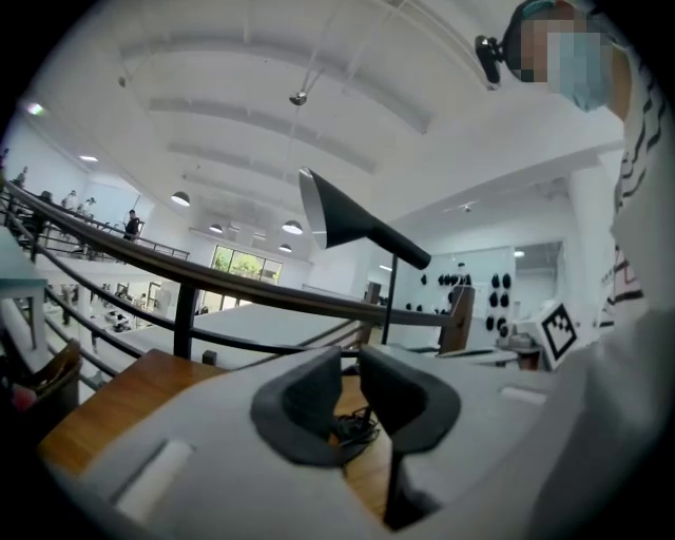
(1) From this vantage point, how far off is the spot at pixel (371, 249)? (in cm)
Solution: The spot at pixel (371, 249) sits about 372.4 centimetres away.
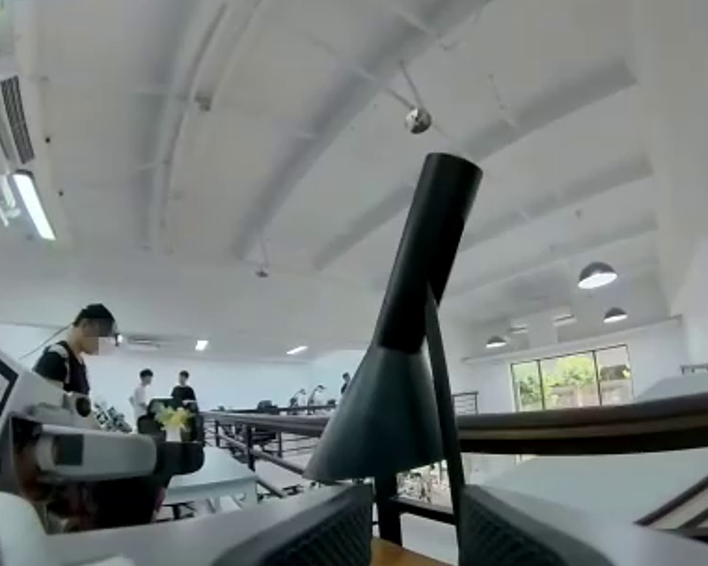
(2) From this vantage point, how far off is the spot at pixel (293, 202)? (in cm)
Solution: The spot at pixel (293, 202) sits about 420.2 centimetres away.
